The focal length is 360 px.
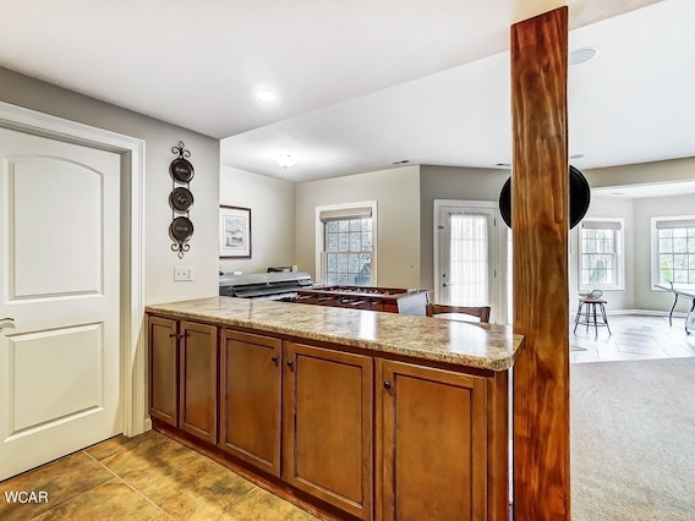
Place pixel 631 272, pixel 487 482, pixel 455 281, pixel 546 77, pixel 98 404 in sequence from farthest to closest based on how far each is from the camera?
1. pixel 631 272
2. pixel 455 281
3. pixel 98 404
4. pixel 546 77
5. pixel 487 482

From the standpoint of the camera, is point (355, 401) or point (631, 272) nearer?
point (355, 401)

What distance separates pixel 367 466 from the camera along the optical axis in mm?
1534

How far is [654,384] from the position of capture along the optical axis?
11.7ft

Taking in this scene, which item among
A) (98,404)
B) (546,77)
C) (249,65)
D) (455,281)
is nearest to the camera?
(546,77)

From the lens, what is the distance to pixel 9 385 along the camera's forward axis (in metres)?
2.00

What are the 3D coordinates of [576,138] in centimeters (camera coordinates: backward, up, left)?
(-415, 140, -263)

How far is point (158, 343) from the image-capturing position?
8.18ft

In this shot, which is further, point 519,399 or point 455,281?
point 455,281

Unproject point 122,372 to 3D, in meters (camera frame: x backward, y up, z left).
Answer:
(-2.50, -0.77, 1.56)

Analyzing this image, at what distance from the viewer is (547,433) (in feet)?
4.84

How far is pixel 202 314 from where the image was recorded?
219 cm

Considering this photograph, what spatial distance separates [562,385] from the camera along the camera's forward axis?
147cm

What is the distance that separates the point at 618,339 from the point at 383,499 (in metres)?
5.62

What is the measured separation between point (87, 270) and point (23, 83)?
111 cm

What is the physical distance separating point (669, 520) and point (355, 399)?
5.28 feet

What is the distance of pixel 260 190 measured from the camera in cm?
569

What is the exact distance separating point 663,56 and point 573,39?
758mm

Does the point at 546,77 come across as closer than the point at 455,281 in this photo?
Yes

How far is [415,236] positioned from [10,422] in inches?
179

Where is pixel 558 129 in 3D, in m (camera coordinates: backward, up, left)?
(-1.48, 0.54, -0.86)

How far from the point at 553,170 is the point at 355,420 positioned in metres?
1.34

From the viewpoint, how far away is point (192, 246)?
9.33ft
